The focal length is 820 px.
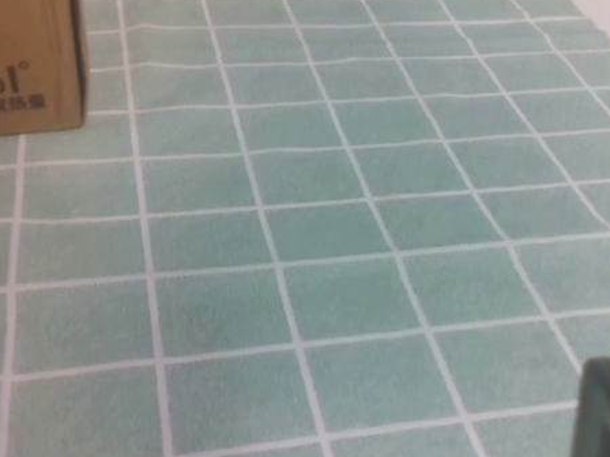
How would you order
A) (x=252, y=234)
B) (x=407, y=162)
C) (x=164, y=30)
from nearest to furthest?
(x=252, y=234), (x=407, y=162), (x=164, y=30)

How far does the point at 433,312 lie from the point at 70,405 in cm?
13.7

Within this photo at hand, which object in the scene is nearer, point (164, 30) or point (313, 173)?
point (313, 173)

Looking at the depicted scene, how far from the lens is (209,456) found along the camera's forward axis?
262 mm

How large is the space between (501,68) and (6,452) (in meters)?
0.331

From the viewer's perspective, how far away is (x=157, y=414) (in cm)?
27.3

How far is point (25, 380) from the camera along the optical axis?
28.2 cm

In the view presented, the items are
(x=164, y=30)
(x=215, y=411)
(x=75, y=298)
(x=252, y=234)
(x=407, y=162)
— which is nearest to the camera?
(x=215, y=411)

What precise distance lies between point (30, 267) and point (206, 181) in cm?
8.6

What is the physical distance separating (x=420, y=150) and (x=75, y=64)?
162mm

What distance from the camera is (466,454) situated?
26.8cm

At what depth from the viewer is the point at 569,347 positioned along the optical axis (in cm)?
30.8

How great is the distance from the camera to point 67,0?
34.7 cm

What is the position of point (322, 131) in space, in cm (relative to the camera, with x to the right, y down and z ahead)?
(0.8, -4.8, 40.8)

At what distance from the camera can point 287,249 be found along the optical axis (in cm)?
34.0

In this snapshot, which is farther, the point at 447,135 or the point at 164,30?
the point at 164,30

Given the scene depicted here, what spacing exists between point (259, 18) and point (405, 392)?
11.04 inches

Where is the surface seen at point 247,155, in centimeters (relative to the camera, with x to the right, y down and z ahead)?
(-2.7, -3.4, 38.9)

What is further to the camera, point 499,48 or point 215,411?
point 499,48

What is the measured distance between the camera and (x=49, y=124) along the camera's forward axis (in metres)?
0.387

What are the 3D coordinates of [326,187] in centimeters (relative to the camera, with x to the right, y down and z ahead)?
(1.0, -1.9, 37.3)

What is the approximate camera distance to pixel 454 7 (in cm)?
52.2

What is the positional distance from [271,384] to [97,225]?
0.359ft
